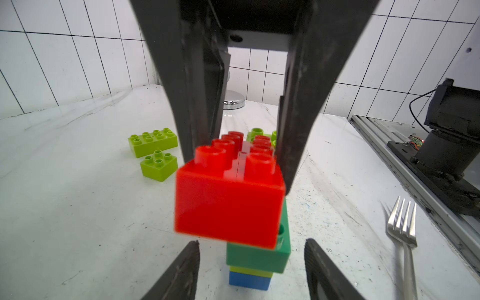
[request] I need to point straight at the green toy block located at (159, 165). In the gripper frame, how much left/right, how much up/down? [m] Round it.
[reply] Left by 0.11 m, then down by 0.02 m.
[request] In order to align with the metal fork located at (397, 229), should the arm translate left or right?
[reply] Right.
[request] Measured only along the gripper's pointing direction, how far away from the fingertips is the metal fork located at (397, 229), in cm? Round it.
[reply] Roughly 7 cm.
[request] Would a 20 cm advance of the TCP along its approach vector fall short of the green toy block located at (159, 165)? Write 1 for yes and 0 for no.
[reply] 0
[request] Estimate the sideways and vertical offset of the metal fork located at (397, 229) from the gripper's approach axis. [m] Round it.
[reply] Right by 0.16 m, then down by 0.07 m.
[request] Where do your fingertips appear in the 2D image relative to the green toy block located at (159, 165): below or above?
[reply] Below.
